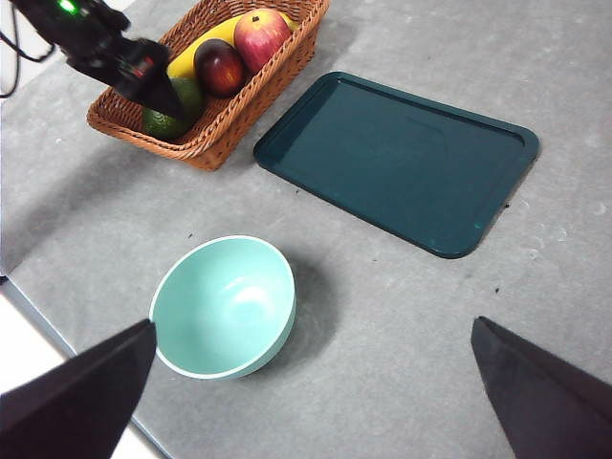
Tell me how far into the scene point column 277, row 133 sits, measured from the camera. Answer in a sentence.
Answer:
In this image, the depth of point column 277, row 133 is roughly 50.7 cm.
Find the real distance, not the image one, between the basket at column 221, row 134 and the avocado at column 164, row 123. Answer in a sentence.
Answer:
The direct distance between the basket at column 221, row 134 and the avocado at column 164, row 123 works out to 9.1 cm.
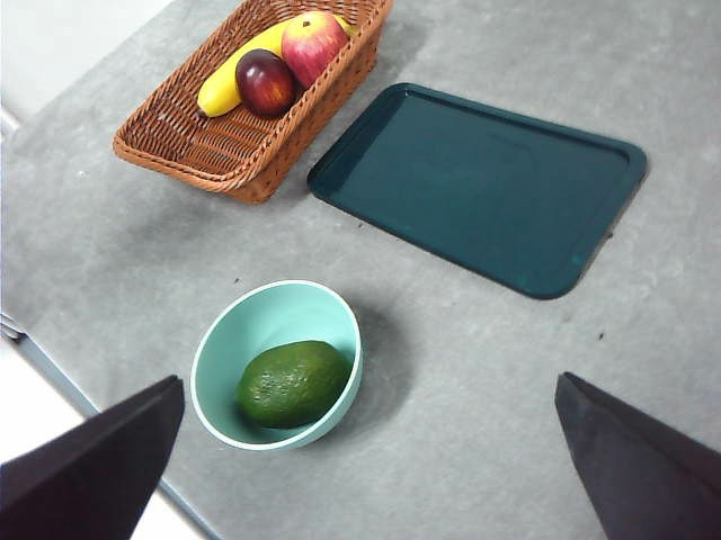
Tell me how far into the scene the red-orange fruit at column 313, row 43 sits, measured from the camera. Answer in a sentence.
Answer:
In this image, the depth of the red-orange fruit at column 313, row 43 is roughly 50.2 cm.
Find the real distance, not the image one, between the yellow banana at column 231, row 73 and the dark maroon fruit at column 267, row 82. Answer in a sentence.
Answer:
The direct distance between the yellow banana at column 231, row 73 and the dark maroon fruit at column 267, row 82 works out to 6.2 cm.
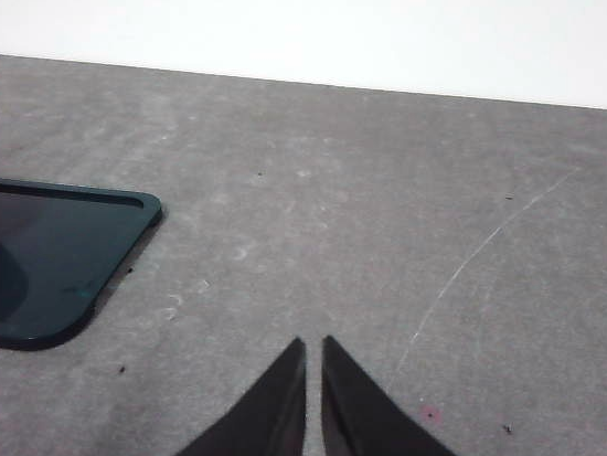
Tell me how far into the scene the tray at column 38, row 263 sits, measured from the camera. Answer in a sentence.
Answer:
In this image, the depth of the tray at column 38, row 263 is roughly 32.5 cm.
Find the real distance, not the image one, between the tray at column 38, row 263 and point column 245, row 308. Answer in a sentence.
Answer:
The direct distance between the tray at column 38, row 263 and point column 245, row 308 works out to 13.9 cm.
